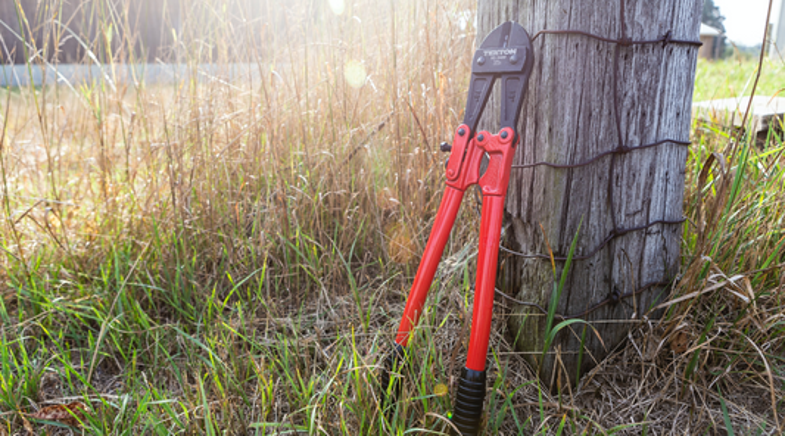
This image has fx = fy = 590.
[INFO] the bolt cutter blade width, estimated: 2.6 inches
[INFO] the bolt cutter blade long side: 5.1 inches
[INFO] the bolt cutter blade z distance from camera: 26.3 inches
[INFO] true distance the bolt cutter blade near 502,65 to the black rubber grip near 388,374: 15.3 inches
[INFO] estimated depth of the black rubber grip near 388,374: 28.4 inches
